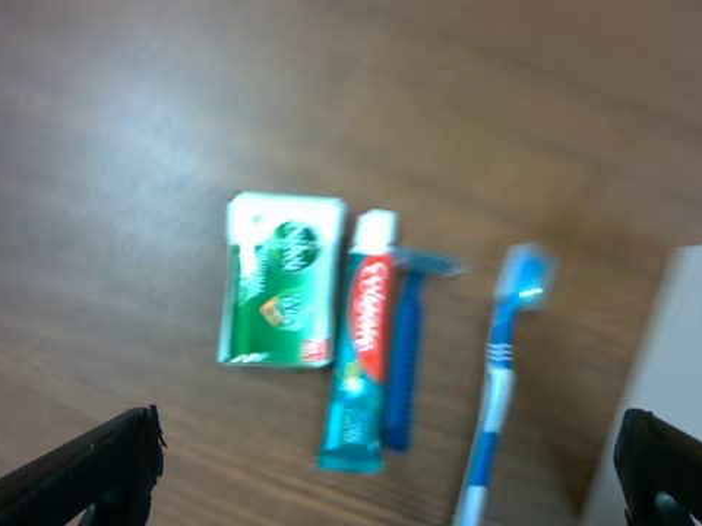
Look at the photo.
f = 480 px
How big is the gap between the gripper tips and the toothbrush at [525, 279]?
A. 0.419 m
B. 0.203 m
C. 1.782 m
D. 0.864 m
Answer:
B
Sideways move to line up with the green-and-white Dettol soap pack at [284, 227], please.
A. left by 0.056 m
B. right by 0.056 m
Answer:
A
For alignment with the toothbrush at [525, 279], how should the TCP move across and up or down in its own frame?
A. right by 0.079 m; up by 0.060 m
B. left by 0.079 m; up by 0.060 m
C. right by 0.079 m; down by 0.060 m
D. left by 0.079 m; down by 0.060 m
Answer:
C
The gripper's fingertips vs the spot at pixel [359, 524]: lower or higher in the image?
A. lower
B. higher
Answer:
B
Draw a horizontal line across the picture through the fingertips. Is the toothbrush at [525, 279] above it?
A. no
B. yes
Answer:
B
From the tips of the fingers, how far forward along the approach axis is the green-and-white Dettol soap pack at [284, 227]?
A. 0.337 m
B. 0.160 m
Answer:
B
